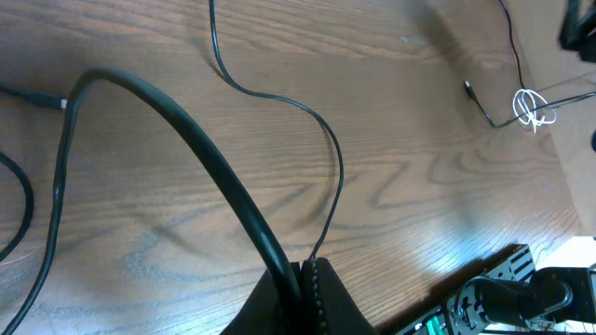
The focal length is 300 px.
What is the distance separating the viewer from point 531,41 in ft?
2.693

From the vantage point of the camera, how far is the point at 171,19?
0.330 metres

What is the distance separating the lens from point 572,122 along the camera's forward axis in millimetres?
783

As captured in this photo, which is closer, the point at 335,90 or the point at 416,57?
the point at 335,90

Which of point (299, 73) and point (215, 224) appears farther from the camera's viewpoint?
point (299, 73)

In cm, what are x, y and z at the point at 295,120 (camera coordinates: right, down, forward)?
(-0.6, -6.0, 38.9)

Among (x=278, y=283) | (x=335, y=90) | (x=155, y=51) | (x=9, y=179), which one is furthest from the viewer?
(x=335, y=90)

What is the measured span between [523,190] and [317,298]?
781 millimetres

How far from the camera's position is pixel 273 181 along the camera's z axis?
0.354 metres

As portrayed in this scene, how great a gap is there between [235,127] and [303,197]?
0.117m

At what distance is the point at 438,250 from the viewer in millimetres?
481

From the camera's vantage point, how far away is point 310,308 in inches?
2.94

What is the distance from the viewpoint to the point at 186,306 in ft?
0.925

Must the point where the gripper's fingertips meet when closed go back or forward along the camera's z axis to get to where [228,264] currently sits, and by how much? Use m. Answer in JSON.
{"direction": "forward", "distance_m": 0.214}

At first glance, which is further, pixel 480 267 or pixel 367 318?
pixel 480 267

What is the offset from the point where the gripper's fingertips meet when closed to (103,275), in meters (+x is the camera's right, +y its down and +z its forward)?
(-0.166, 0.058, 0.159)

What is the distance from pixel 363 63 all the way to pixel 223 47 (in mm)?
229

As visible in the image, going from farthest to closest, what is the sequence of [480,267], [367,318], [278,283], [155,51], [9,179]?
[480,267], [367,318], [155,51], [9,179], [278,283]

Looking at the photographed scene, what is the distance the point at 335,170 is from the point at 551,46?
0.793 meters

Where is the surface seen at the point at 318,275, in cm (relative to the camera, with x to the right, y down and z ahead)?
(0.5, 2.8, 7.9)

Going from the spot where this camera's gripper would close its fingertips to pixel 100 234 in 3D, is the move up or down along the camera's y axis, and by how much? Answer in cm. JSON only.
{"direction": "down", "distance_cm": 2.4}

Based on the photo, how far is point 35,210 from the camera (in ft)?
0.787

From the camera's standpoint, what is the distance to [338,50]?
1.499 feet

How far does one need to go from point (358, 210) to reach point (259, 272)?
0.526 ft

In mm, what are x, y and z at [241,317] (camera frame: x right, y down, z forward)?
(-12, 30, 60)

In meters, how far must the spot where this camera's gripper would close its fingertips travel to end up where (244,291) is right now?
0.243

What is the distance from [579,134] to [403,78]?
0.600 metres
